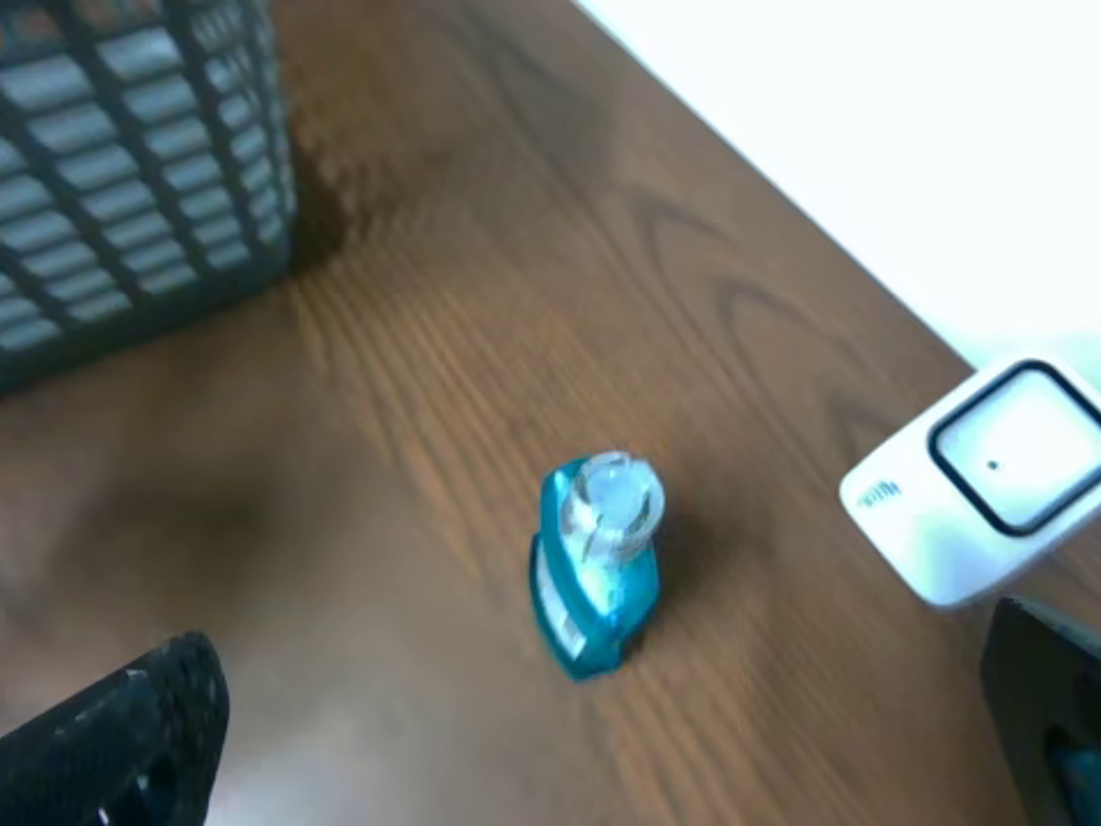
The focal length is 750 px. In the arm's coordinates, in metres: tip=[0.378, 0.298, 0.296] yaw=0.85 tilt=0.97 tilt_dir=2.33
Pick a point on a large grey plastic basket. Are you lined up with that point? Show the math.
Large grey plastic basket: pixel (79, 184)
Where the gripper would land if it went straight down: (506, 801)
Error right in the picture ≈ -0.202 m
Error up in the picture ≈ 0.225 m
Picture right, in the arm's axes = (cos(yaw), sin(yaw)) = (cos(0.85), sin(0.85)) = (0.660, 0.751)
Picture up, in the arm's axes = (-sin(yaw), cos(yaw)) = (-0.751, 0.660)
Move = error right · picture right + error up · picture up = -0.202 · (0.660, 0.751) + 0.225 · (-0.751, 0.660) = (-0.302, -0.003) m
New position = tip + move = (0.378, 0.298) + (-0.302, -0.003) = (0.076, 0.295) m
Length of the move = √((-0.302)² + (-0.003)²) = 0.302 m
Lined up (within 0.02 m)? 0.302 ≥ 0.02, so no
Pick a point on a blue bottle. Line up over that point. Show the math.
Blue bottle: pixel (595, 565)
Where the gripper would land if it went straight down: (506, 801)
Error right in the picture ≈ 0.024 m
Error up in the picture ≈ 0.069 m
Picture right, in the arm's axes = (cos(yaw), sin(yaw)) = (cos(0.85), sin(0.85)) = (0.660, 0.751)
Picture up, in the arm's axes = (-sin(yaw), cos(yaw)) = (-0.751, 0.660)
Move = error right · picture right + error up · picture up = 0.024 · (0.660, 0.751) + 0.069 · (-0.751, 0.660) = (-0.036, 0.064) m
New position = tip + move = (0.378, 0.298) + (-0.036, 0.064) = (0.342, 0.362) m
Length of the move = √((-0.036)² + 0.064²) = 0.073 m
Already lined up (within 0.02 m)? 0.073 ≥ 0.02, so no
